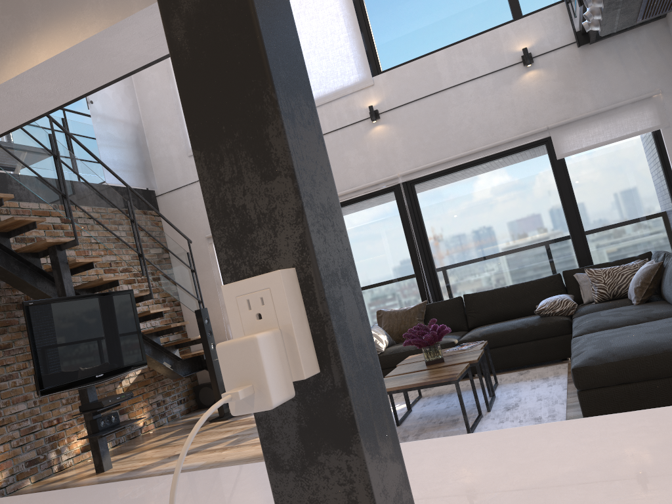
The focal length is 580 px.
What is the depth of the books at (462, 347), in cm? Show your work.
Opposite edges: (444, 351), (485, 341)
Physical span ~ 32.5 cm
Apparent span = sqrt((485 - 444)**2 + (351 - 341)**2) = 42 px
Distance from the camera = focal length * physical span / apparent span = 580 * 32.5 / 42 = 448.8 cm
